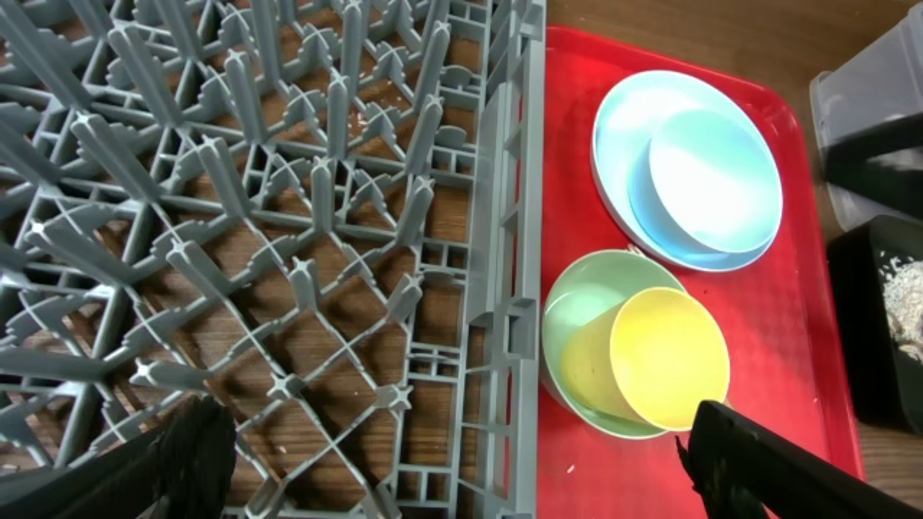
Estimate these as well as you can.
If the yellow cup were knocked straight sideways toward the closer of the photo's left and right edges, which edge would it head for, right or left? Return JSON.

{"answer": "right"}

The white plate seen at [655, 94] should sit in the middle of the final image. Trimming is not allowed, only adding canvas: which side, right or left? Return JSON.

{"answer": "right"}

